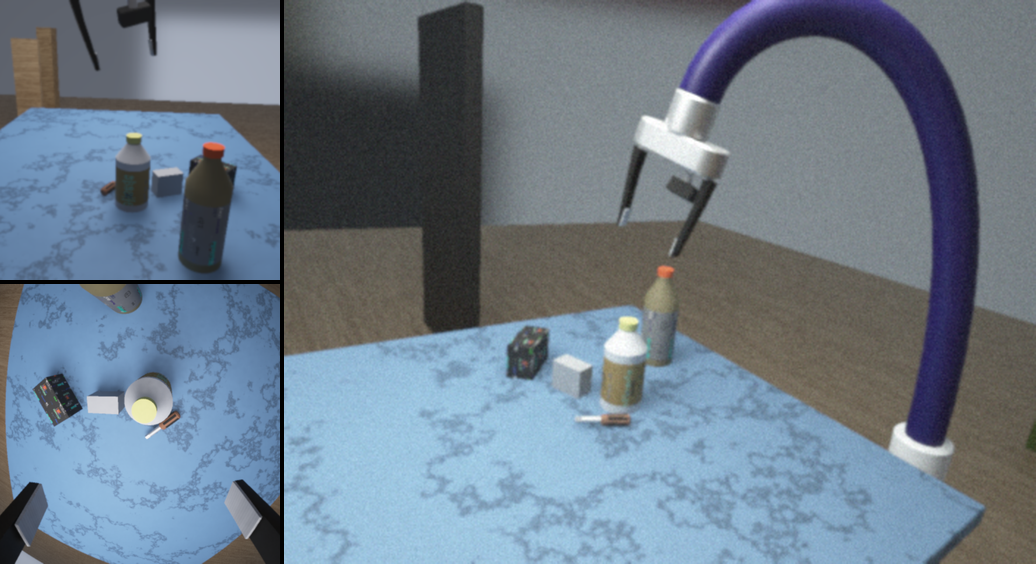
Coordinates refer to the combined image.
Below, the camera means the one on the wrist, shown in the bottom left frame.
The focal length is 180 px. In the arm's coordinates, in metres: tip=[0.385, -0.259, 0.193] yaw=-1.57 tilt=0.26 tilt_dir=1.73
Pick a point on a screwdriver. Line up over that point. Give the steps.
Screwdriver: pixel (165, 423)
Spot straight below the gripper: (160, 408)
Gap right in the image ≈ 0.009 m
Gap up in the image ≈ -0.061 m
Image right, in the arm's axes = (cos(yaw), sin(yaw)) = (cos(-1.57), sin(-1.57)) = (0.001, -1.000)
Image up, in the arm's axes = (-sin(yaw), cos(yaw)) = (1.000, 0.001)
Move = gap right × image right + gap up × image up = 0.009 × (0.001, -1.000) + (-0.061) × (1.000, 0.001) = (-0.061, -0.009) m
Target = tip + move = (0.385, -0.259) + (-0.061, -0.009) = (0.324, -0.268) m
Distance to move = √((-0.061)² + (-0.009)²) = 0.062 m
Lined up already (within 0.02 m)? 0.062 ≥ 0.02, so no
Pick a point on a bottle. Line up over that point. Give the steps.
Bottle: pixel (146, 404)
Spot straight below the gripper: (160, 408)
Gap right in the image ≈ -0.016 m
Gap up in the image ≈ 0.009 m
Image right, in the arm's axes = (cos(yaw), sin(yaw)) = (cos(-1.57), sin(-1.57)) = (0.001, -1.000)
Image up, in the arm's axes = (-sin(yaw), cos(yaw)) = (1.000, 0.001)
Move = gap right × image right + gap up × image up = -0.016 × (0.001, -1.000) + 0.009 × (1.000, 0.001) = (0.009, 0.016) m
Target = tip + move = (0.385, -0.259) + (0.009, 0.016) = (0.394, -0.243) m
Distance to move = √(0.009² + 0.016²) = 0.018 m
Lined up already (within 0.02 m)? 0.018 < 0.02, so yes
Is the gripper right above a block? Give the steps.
Block: pixel (106, 402)
Spot straight below the gripper: (160, 408)
Gap right in the image ≈ -0.100 m
Gap up in the image ≈ -0.020 m, after correcting for the viewing angle (in raw pixels, the point is above the landing spot)
Image right, in the arm's axes = (cos(yaw), sin(yaw)) = (cos(-1.57), sin(-1.57)) = (0.001, -1.000)
Image up, in the arm's axes = (-sin(yaw), cos(yaw)) = (1.000, 0.001)
Move = gap right × image right + gap up × image up = -0.100 × (0.001, -1.000) + (-0.020) × (1.000, 0.001) = (-0.020, 0.100) m
Target = tip + move = (0.385, -0.259) + (-0.020, 0.100) = (0.365, -0.159) m
Distance to move = √((-0.020)² + 0.100²) = 0.102 m
Lined up (within 0.02 m)? 0.102 ≥ 0.02, so no
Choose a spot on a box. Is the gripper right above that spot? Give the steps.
Box: pixel (57, 398)
Spot straight below the gripper: (160, 408)
Gap right in the image ≈ -0.199 m
Gap up in the image ≈ -0.014 m, after correcting for the viewing angle (in raw pixels, the point is above the landing spot)
Image right, in the arm's axes = (cos(yaw), sin(yaw)) = (cos(-1.57), sin(-1.57)) = (0.001, -1.000)
Image up, in the arm's axes = (-sin(yaw), cos(yaw)) = (1.000, 0.001)
Move = gap right × image right + gap up × image up = -0.199 × (0.001, -1.000) + (-0.014) × (1.000, 0.001) = (-0.014, 0.199) m
Target = tip + move = (0.385, -0.259) + (-0.014, 0.199) = (0.371, -0.060) m
Distance to move = √((-0.014)² + 0.199²) = 0.199 m
Lined up (within 0.02 m)? 0.199 ≥ 0.02, so no
